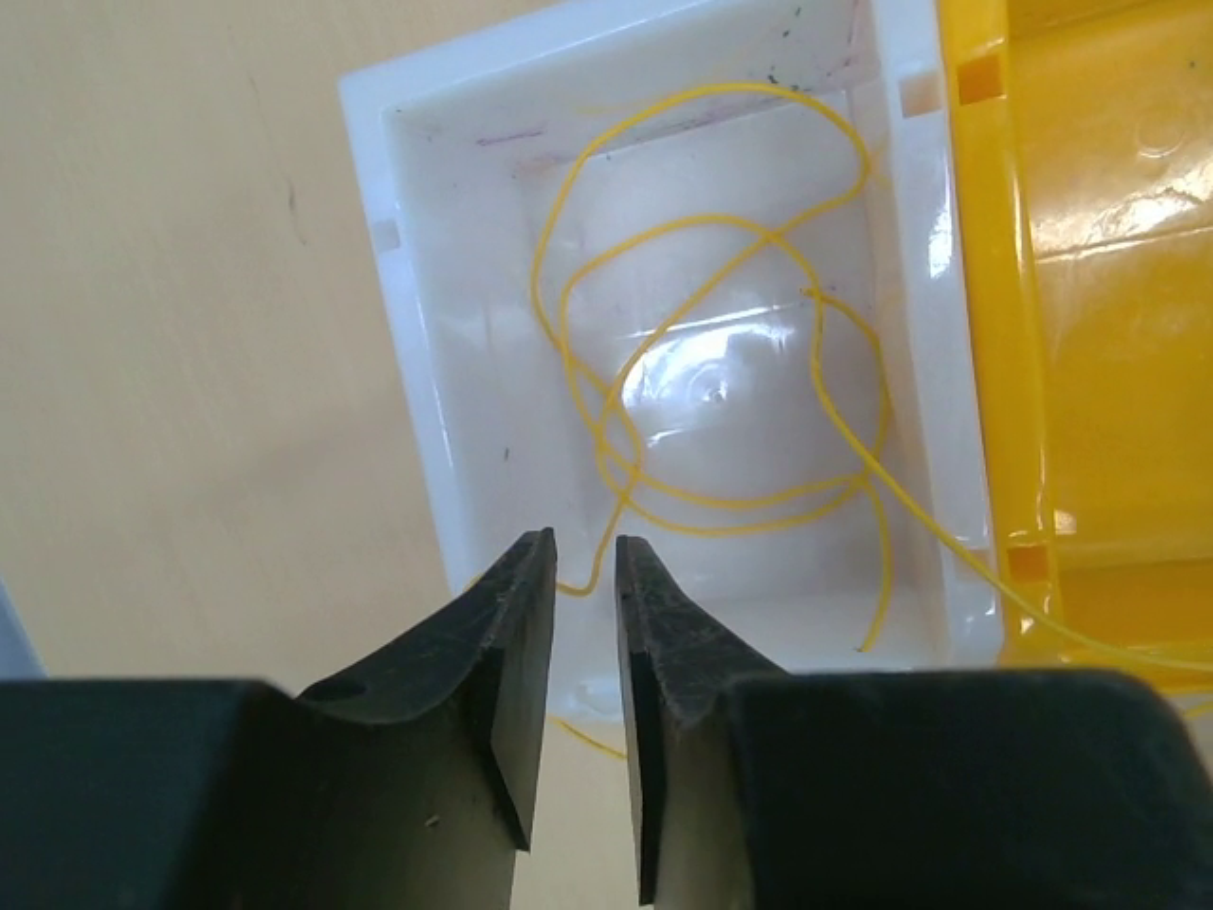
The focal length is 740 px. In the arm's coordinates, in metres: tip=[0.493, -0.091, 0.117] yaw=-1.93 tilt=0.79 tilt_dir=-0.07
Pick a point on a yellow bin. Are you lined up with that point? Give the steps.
Yellow bin: pixel (1081, 95)
Spot straight below the gripper: (673, 475)
Offset right in the picture ≈ 0.108 m
Offset up in the picture ≈ 0.103 m
Picture right, in the arm's axes = (cos(yaw), sin(yaw)) = (cos(-1.93), sin(-1.93)) = (-0.352, -0.936)
Picture up, in the arm's axes = (-sin(yaw), cos(yaw)) = (0.936, -0.352)
Move = offset right × picture right + offset up × picture up = 0.108 × (-0.352, -0.936) + 0.103 × (0.936, -0.352) = (0.058, -0.137) m
Goal = tip + move = (0.493, -0.091) + (0.058, -0.137) = (0.551, -0.228) m
Distance to move = √(0.058² + (-0.137)²) = 0.149 m
Lined up (within 0.02 m)? 0.149 ≥ 0.02, so no
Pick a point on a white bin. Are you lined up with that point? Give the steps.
White bin: pixel (469, 127)
Spot straight below the gripper: (673, 475)
Offset right in the picture ≈ -0.037 m
Offset up in the picture ≈ 0.093 m
Picture right, in the arm's axes = (cos(yaw), sin(yaw)) = (cos(-1.93), sin(-1.93)) = (-0.352, -0.936)
Picture up, in the arm's axes = (-sin(yaw), cos(yaw)) = (0.936, -0.352)
Move = offset right × picture right + offset up × picture up = -0.037 × (-0.352, -0.936) + 0.093 × (0.936, -0.352) = (0.100, 0.002) m
Goal = tip + move = (0.493, -0.091) + (0.100, 0.002) = (0.593, -0.089) m
Distance to move = √(0.100² + 0.002²) = 0.100 m
Lined up (within 0.02 m)? 0.100 ≥ 0.02, so no
